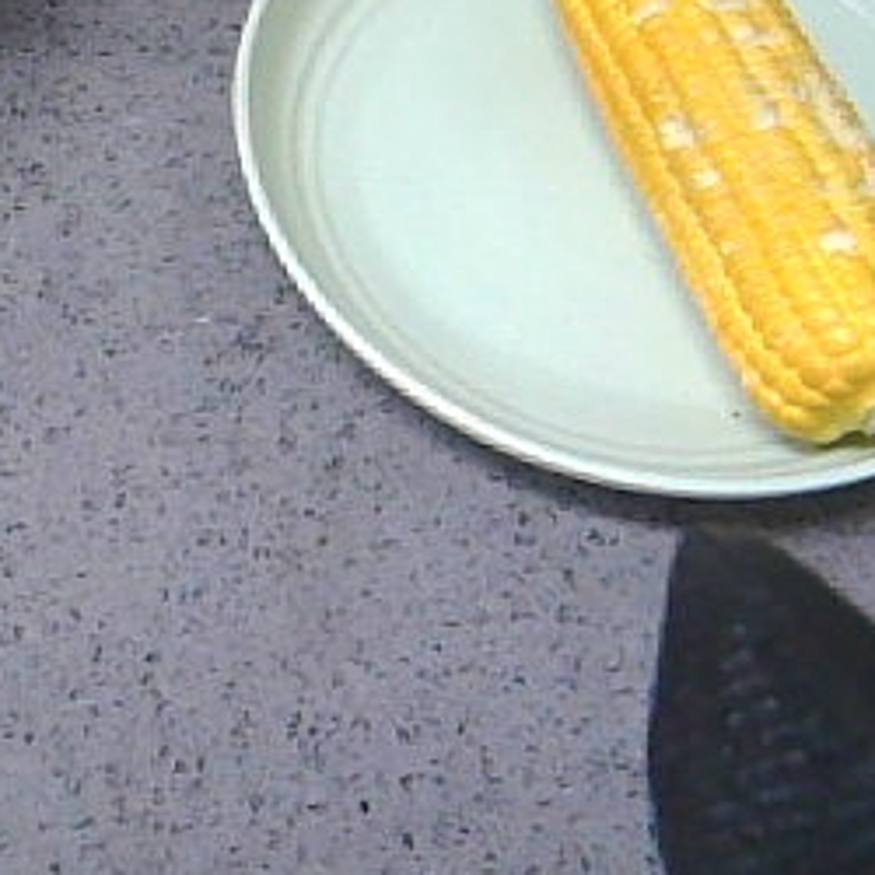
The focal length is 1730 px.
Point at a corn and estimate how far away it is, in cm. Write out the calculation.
Location: (827, 288)
Endpoints: (626, 162), (814, 53)
Apparent size = √((814 − 626)² + (162 − 53)²) = 217 px
True size ≈ 4.5 cm
Distance from the camera = focal length × true size ÷ apparent size = 1730 × 4.5 ÷ 217 = 35.9 cm
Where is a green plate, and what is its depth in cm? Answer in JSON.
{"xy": [439, 190], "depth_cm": 40.7}
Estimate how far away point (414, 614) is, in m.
0.355
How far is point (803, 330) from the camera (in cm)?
34.4
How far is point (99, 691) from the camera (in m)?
0.346
